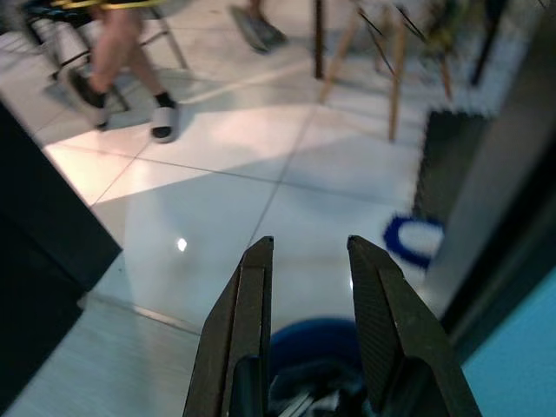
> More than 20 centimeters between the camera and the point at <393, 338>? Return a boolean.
False
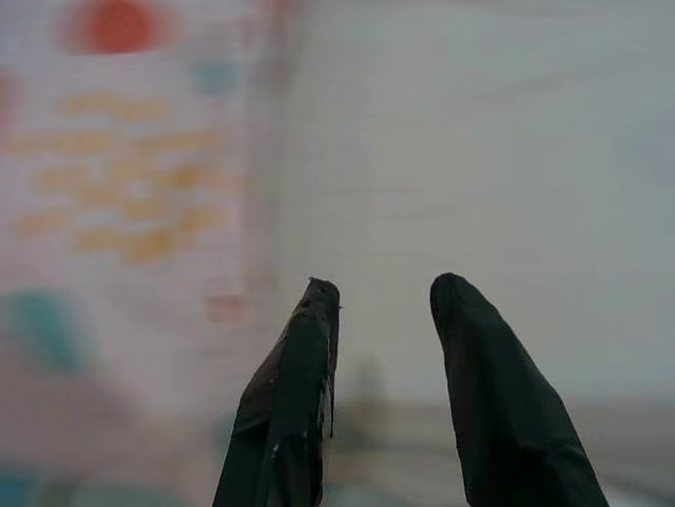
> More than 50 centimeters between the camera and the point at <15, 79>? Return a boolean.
False
